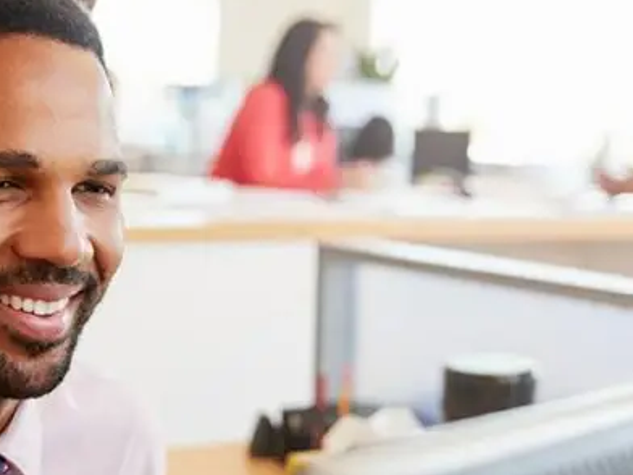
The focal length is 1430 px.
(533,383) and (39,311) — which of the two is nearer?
(39,311)

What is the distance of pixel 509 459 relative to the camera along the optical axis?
464 mm

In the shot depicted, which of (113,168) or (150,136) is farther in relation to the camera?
(150,136)

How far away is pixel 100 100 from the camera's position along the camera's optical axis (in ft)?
3.23

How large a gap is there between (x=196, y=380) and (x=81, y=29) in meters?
2.03

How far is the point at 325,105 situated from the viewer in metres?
4.24

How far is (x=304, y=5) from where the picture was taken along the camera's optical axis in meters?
9.94

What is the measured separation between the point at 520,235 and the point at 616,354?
5.39 ft

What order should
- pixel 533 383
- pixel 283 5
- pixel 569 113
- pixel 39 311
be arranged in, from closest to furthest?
pixel 39 311 → pixel 533 383 → pixel 569 113 → pixel 283 5

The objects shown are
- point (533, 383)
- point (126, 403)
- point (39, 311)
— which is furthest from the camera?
point (533, 383)

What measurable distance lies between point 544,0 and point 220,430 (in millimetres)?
5745

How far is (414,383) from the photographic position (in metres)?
2.24

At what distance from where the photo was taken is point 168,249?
2.92m

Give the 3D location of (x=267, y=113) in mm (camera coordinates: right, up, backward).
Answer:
(-141, 352, -4070)

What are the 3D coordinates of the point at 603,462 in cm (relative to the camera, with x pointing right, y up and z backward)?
(10, -8, -50)

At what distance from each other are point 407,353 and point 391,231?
987 millimetres

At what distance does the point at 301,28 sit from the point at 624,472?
3.62 m

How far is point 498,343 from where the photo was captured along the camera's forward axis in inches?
81.2

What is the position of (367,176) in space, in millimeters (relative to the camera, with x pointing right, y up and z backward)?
(151, 180, -4255)

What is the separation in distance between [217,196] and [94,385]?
243cm

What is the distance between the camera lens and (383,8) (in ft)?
30.3

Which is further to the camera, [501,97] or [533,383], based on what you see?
[501,97]

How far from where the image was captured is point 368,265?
90.5 inches
